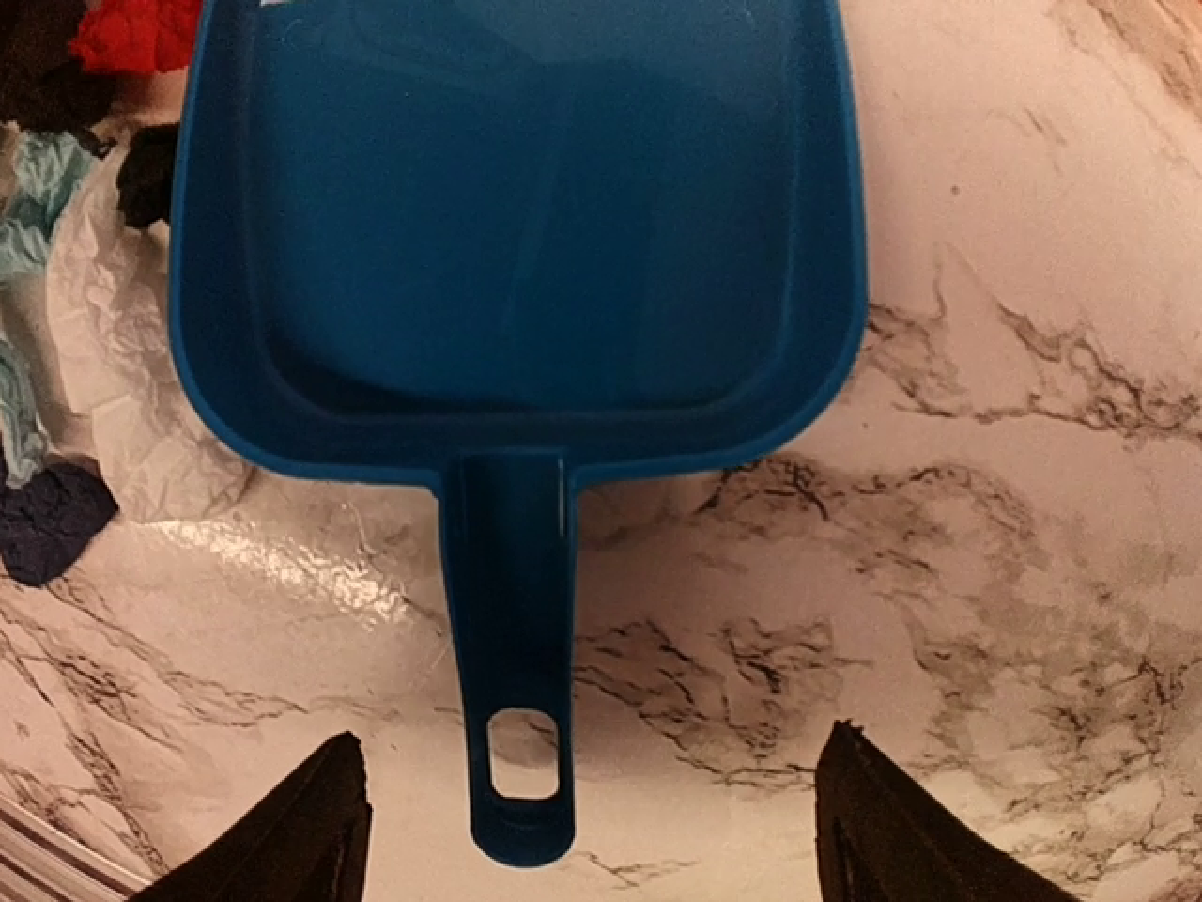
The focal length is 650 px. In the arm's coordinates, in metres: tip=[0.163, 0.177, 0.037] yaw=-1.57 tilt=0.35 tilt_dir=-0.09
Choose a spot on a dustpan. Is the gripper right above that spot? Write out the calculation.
Dustpan: pixel (517, 228)
Going straight down, the gripper lands at: (586, 688)
Gap right in the picture ≈ -0.011 m
Gap up in the picture ≈ 0.089 m
Picture right, in the arm's axes = (cos(yaw), sin(yaw)) = (cos(-1.57), sin(-1.57)) = (0.001, -1.000)
Picture up, in the arm's axes = (-sin(yaw), cos(yaw)) = (1.000, 0.001)
Move = gap right × picture right + gap up × picture up = -0.011 × (0.001, -1.000) + 0.089 × (1.000, 0.001) = (0.089, 0.011) m
New position = tip + move = (0.163, 0.177) + (0.089, 0.011) = (0.252, 0.188) m
Length of the move = √(0.089² + 0.011²) = 0.090 m
Lined up (within 0.02 m)? 0.090 ≥ 0.02, so no
